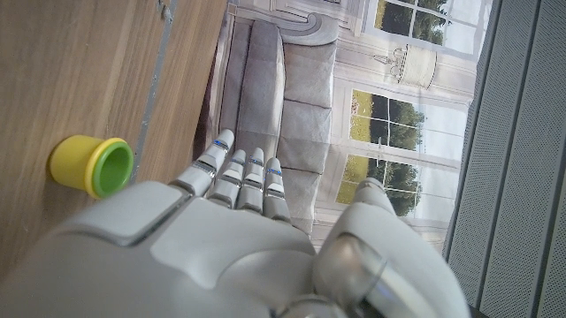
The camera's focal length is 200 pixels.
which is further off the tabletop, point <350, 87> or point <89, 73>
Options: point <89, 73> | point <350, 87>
point <350, 87>

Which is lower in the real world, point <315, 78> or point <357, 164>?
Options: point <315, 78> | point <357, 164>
point <315, 78>

